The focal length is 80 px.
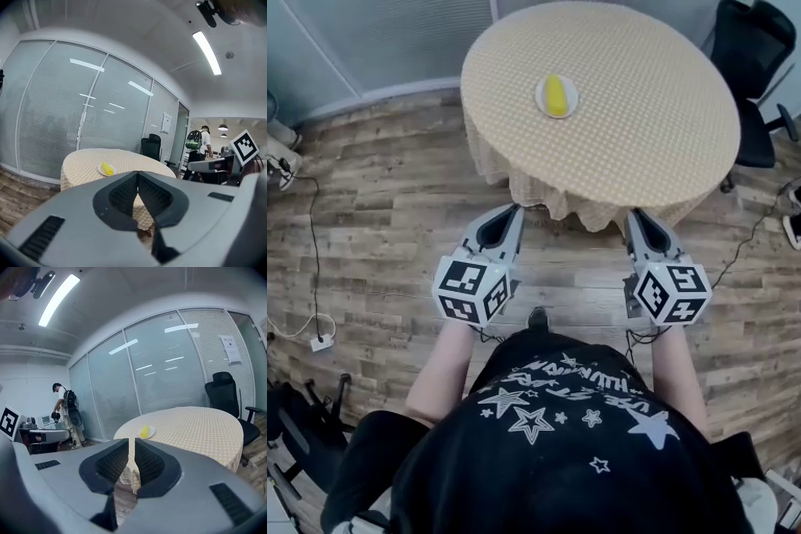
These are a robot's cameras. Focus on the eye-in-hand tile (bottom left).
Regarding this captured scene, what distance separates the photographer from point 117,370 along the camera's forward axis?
1.392 m

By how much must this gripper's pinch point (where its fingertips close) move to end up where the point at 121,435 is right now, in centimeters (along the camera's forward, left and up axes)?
(47.7, 8.5, -22.4)

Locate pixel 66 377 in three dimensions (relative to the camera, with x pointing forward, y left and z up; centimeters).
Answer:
(201.4, 214.4, 72.8)

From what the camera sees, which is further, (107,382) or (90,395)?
(90,395)

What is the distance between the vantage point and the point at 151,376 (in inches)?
46.55

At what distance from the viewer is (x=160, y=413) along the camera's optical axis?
0.928 m

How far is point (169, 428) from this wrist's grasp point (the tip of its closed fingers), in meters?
0.523

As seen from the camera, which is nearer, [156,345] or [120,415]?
[156,345]

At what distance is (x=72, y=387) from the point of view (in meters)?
2.027

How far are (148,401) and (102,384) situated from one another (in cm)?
100.4

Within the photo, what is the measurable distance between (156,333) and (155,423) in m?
1.341

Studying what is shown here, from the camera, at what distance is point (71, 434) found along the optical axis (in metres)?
1.536

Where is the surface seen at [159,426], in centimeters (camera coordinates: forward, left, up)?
(59.6, -20.5, -20.9)

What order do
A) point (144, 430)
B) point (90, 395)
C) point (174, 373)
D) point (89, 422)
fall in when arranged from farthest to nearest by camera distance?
1. point (89, 422)
2. point (90, 395)
3. point (174, 373)
4. point (144, 430)

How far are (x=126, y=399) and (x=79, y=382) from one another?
152.6 cm

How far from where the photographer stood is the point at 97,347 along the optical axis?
1.491m

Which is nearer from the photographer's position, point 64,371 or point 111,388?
point 111,388

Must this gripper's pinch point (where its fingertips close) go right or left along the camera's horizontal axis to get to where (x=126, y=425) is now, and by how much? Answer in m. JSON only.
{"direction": "left", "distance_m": 0.057}

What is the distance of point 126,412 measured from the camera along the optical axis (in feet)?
4.732

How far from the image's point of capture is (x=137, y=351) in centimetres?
120.3

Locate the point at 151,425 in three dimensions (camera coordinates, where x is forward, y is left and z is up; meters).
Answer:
(0.658, -0.160, -0.214)

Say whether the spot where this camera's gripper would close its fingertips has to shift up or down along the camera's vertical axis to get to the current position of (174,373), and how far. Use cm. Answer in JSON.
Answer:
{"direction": "up", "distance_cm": 45.0}

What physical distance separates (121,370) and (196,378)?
1.203m

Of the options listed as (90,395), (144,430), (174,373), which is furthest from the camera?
(90,395)

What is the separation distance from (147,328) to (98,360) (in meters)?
1.147

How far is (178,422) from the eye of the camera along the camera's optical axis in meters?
0.577

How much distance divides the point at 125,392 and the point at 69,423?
1.551 meters
